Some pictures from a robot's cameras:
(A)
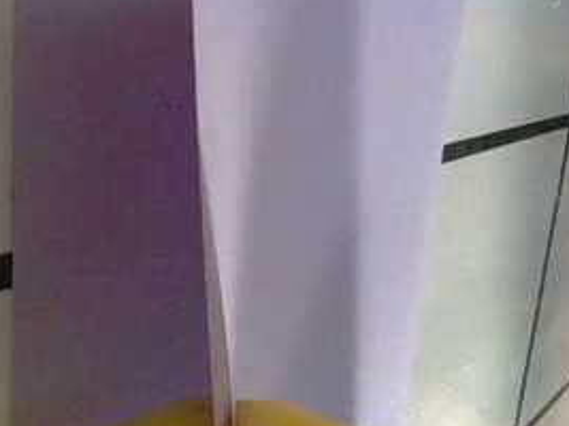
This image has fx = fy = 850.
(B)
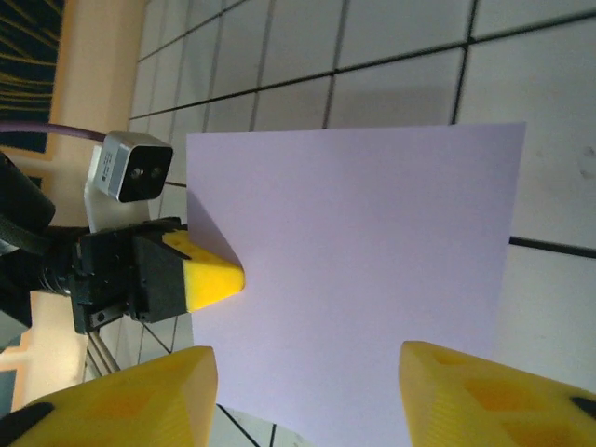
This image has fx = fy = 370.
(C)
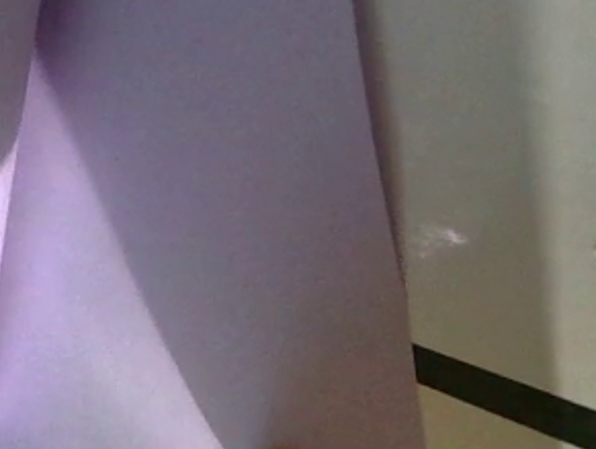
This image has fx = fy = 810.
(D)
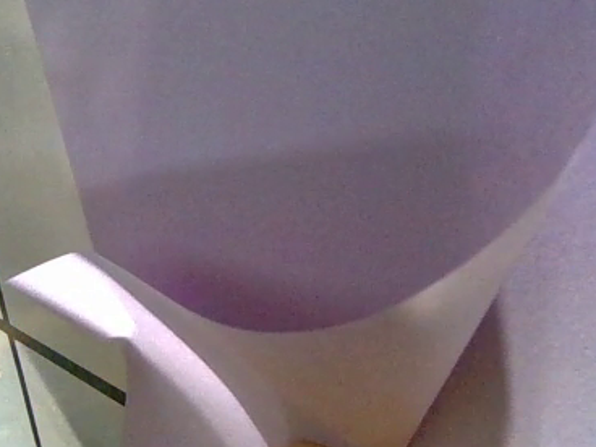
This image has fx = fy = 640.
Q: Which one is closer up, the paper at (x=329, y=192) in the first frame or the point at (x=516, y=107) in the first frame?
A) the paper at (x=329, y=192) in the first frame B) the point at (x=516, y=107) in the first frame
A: A)
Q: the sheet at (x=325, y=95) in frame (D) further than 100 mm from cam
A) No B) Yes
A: A)
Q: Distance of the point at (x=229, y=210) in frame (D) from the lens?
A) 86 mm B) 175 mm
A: A)
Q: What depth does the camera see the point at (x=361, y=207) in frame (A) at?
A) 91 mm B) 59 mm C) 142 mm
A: C)
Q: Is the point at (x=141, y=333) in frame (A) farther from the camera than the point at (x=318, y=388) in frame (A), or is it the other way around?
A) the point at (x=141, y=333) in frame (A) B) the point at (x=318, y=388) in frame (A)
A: B)
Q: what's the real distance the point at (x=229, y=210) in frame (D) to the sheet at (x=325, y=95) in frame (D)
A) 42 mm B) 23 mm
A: B)
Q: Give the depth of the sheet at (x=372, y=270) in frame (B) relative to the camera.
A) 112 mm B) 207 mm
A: B)
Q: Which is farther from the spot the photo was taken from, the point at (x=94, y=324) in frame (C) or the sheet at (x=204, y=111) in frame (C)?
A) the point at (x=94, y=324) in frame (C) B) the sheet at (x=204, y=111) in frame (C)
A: A)
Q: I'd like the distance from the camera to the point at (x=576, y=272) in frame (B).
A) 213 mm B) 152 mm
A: B)
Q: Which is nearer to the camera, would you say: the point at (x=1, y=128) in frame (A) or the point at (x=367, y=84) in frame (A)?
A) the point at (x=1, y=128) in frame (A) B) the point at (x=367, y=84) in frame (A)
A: A)
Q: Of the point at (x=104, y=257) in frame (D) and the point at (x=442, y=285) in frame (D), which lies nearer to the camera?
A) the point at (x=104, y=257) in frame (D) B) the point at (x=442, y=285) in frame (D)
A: B)
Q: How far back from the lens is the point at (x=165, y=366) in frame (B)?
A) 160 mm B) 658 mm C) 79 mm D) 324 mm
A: C)
